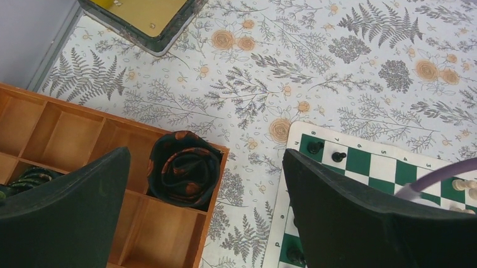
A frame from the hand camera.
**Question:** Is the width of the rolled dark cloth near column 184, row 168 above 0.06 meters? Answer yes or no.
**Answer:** Yes

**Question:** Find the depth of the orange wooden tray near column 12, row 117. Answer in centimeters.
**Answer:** That's 39.5 centimeters.

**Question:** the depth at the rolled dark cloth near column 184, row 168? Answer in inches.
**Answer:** Roughly 13.5 inches from the viewpoint.

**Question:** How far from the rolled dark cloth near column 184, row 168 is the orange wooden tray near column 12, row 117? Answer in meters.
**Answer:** Estimated: 0.272 meters.

